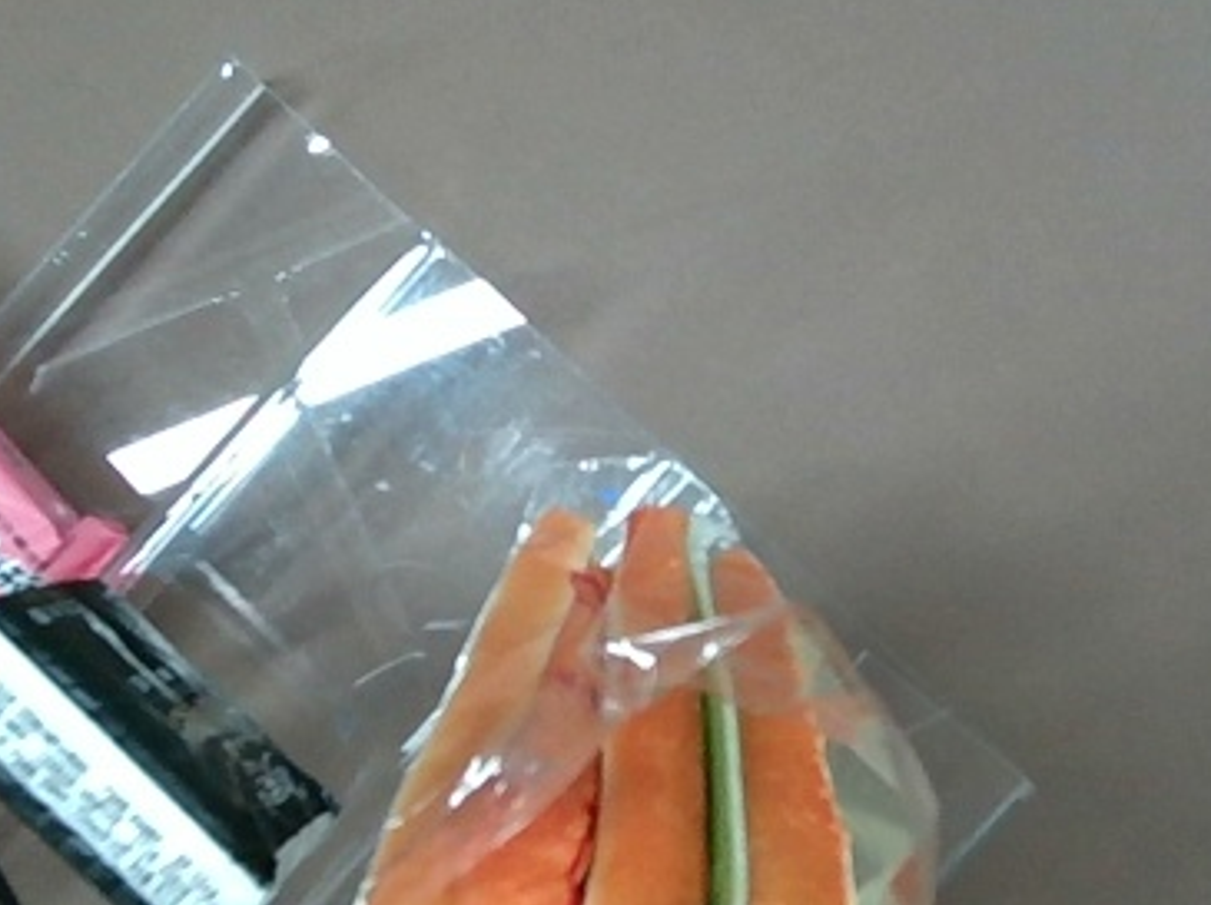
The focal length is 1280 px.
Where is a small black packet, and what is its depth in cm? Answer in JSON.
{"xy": [58, 694], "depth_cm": 22.2}
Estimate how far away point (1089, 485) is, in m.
0.36
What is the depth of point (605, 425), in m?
0.36
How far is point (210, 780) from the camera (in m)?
0.23
